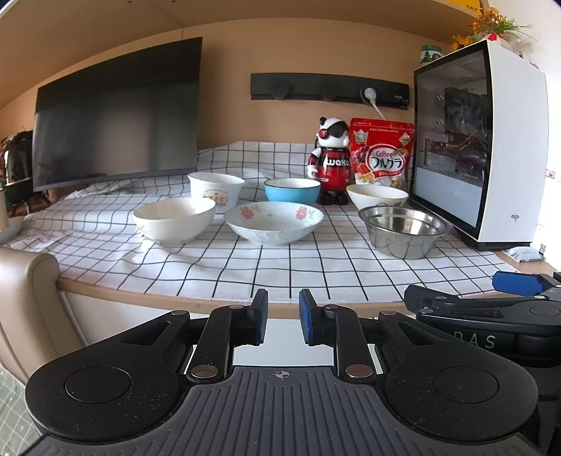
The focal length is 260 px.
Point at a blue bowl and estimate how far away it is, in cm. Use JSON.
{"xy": [292, 189], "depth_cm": 57.0}
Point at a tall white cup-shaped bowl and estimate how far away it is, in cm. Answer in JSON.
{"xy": [216, 191], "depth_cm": 58.5}
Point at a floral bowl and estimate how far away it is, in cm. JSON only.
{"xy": [274, 223], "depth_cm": 55.1}
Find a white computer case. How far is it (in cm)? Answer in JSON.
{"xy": [480, 147], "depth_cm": 38.2}
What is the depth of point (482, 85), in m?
0.332
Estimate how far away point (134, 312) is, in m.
0.309
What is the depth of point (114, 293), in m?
0.304
